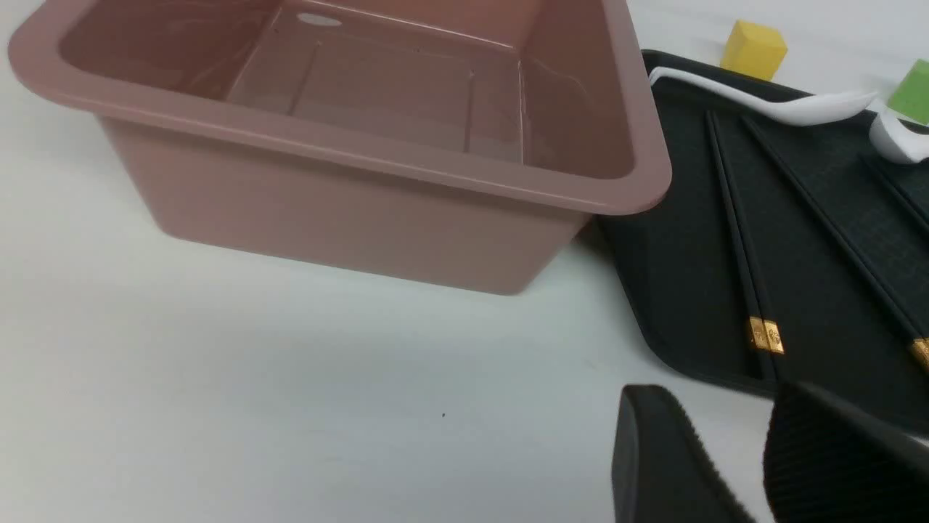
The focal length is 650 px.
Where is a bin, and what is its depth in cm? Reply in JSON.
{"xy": [363, 195], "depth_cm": 23.6}
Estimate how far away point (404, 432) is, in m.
0.240
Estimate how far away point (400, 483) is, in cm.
22.6
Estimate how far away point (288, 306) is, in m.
0.267
